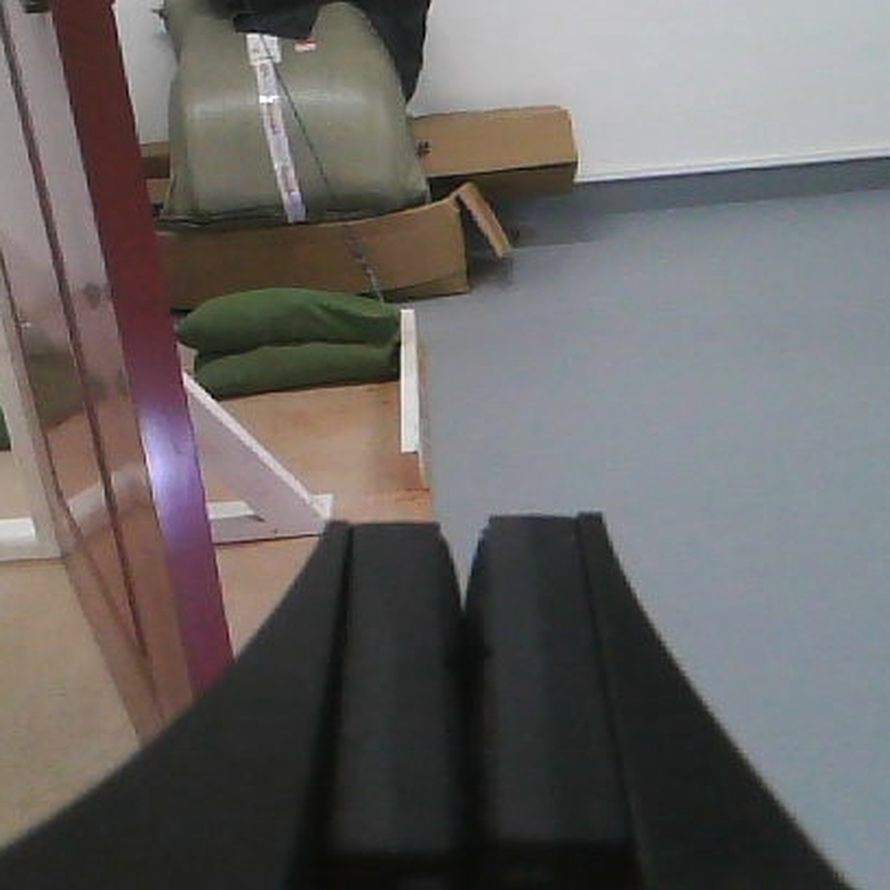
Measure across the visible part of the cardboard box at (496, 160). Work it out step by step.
Actual size ≈ 22.7 cm
Endpoints: (493, 112), (499, 196)
Apparent size = sqrt((499 - 493)^2 + (196 - 112)^2) = 84 px
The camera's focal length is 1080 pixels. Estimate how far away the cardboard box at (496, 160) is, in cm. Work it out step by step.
Distance = focal length * actual size / apparent size = 1080 * 22.7 / 84 = 291.9 cm
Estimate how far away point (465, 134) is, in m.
2.88
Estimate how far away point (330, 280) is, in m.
2.68
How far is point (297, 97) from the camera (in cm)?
257.0
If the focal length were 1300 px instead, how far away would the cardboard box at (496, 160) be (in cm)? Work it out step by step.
Distance = focal length * actual size / apparent size = 1300 * 22.7 / 84 = 351.3 cm
